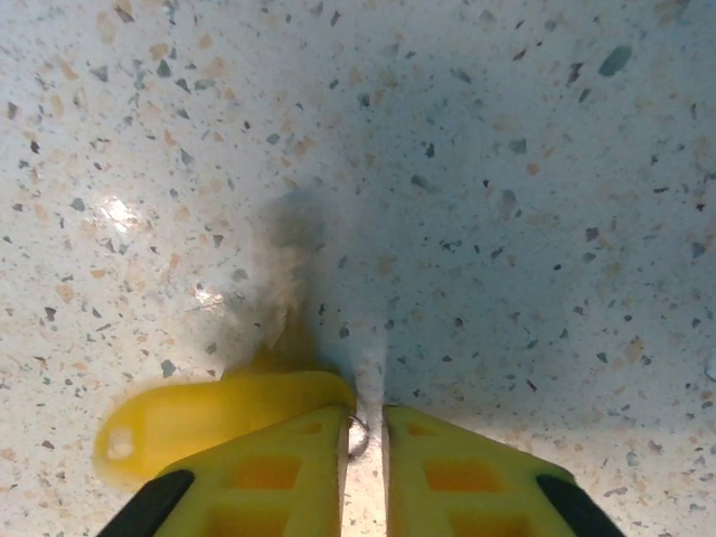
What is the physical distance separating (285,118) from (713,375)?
9.9cm

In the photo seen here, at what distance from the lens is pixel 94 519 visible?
0.364 feet

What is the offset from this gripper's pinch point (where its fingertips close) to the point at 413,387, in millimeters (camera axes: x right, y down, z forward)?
(11, -9, 0)

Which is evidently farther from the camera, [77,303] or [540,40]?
[77,303]

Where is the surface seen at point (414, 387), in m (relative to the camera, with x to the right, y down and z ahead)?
(0.012, 0.026, 0.093)

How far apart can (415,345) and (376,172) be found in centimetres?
3.6

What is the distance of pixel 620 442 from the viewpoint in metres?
0.094

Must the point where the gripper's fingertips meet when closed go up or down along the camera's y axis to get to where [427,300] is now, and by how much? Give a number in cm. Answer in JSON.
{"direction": "up", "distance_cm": 2.8}

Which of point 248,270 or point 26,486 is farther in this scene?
point 26,486

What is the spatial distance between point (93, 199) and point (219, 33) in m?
0.041

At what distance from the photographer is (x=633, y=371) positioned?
0.291 ft

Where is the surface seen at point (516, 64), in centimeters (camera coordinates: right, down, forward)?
(2.7, -3.5, 7.3)

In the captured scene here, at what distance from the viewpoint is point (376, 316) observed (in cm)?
8.9

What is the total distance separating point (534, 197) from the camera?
0.262ft

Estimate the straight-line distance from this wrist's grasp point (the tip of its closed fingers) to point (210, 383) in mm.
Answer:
35

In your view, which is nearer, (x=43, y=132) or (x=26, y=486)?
(x=43, y=132)

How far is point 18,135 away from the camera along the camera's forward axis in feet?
0.272

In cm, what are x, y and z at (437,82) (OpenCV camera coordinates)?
(1.4, -3.2, 7.5)

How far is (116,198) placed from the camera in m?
0.085

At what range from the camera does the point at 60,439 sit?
0.104 meters

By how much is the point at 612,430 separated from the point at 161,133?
0.361 feet

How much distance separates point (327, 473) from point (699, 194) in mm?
80

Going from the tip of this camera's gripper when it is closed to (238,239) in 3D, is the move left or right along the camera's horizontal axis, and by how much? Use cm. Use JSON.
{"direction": "left", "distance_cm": 2.5}

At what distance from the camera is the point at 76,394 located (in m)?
0.100
